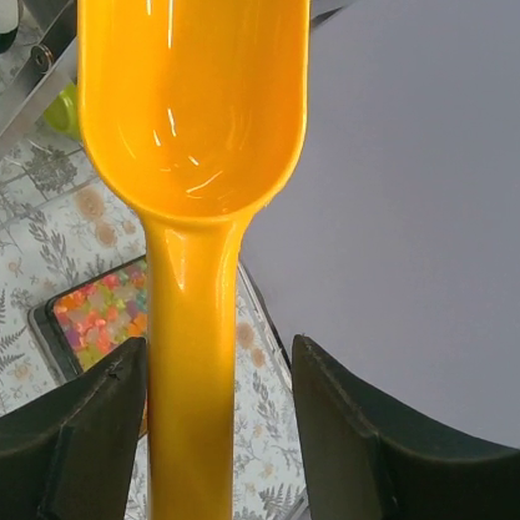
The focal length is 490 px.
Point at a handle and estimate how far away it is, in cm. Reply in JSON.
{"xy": [191, 260], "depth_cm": 12.4}
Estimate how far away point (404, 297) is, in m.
0.64
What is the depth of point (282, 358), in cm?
79.2
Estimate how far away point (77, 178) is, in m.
0.59
